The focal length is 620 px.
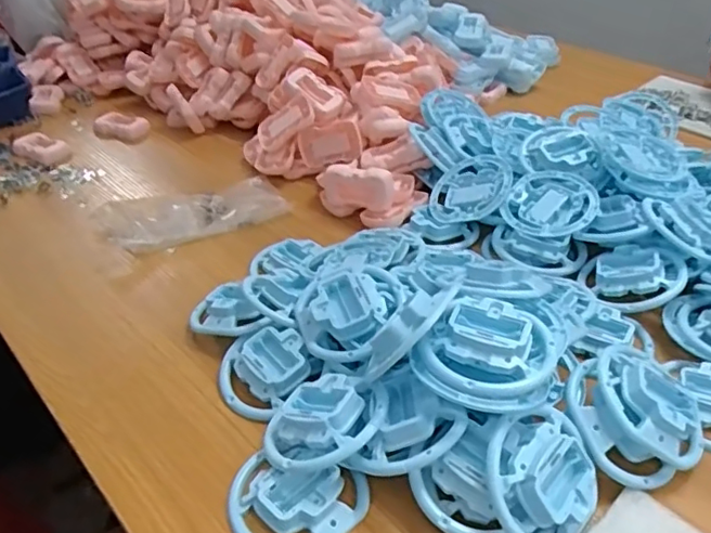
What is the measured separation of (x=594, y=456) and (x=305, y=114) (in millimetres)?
575

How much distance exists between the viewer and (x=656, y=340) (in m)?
0.594

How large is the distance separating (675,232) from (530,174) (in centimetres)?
17.2

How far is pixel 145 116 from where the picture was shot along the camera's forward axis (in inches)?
40.30

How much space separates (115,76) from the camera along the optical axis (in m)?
1.138

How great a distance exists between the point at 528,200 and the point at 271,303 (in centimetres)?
32.0

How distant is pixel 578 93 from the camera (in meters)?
1.106

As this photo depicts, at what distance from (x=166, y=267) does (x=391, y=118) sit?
352 millimetres

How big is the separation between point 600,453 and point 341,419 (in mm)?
196

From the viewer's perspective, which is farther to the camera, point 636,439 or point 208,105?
point 208,105

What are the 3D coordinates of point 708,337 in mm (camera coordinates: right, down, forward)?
(324, 65, 566)

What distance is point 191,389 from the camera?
0.567 metres

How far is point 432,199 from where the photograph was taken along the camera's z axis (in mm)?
760

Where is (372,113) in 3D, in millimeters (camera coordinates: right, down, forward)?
(22, -205, 823)

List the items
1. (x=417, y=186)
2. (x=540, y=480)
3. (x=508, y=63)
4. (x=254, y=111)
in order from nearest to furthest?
(x=540, y=480) → (x=417, y=186) → (x=254, y=111) → (x=508, y=63)

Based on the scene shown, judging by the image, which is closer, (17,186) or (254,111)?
(17,186)

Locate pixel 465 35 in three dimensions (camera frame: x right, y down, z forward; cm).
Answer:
(19.7, -41.4, 110.4)

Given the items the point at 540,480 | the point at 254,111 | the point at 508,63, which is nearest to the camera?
the point at 540,480

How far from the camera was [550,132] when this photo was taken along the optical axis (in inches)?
29.72

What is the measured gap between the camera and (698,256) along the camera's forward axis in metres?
0.622

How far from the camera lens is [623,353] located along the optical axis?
50.5 centimetres

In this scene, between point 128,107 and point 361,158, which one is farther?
point 128,107

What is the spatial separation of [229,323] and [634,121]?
2.141ft
